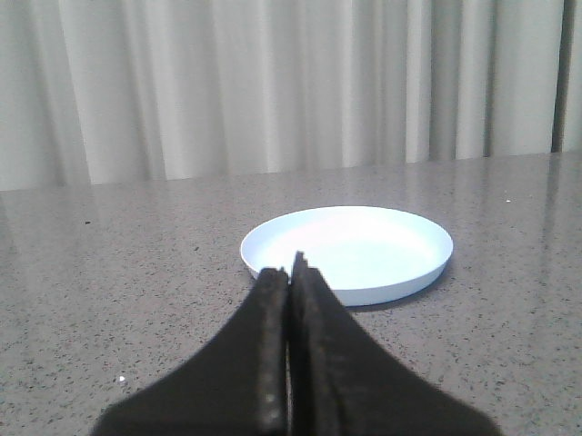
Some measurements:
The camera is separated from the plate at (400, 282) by 0.320 meters.
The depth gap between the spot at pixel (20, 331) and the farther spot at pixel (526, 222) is 0.139 meters.
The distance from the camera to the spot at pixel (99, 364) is 0.283 meters.
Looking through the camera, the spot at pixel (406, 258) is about 0.401 meters away.
